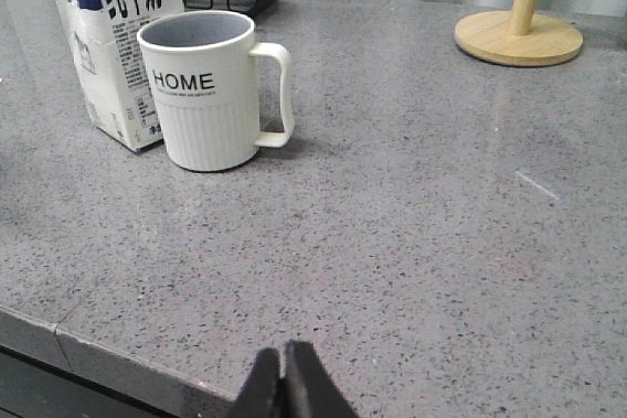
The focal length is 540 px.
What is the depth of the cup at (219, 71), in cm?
39.9
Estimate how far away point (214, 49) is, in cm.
35.4
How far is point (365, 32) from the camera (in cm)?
63.8
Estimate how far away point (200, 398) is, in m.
0.273
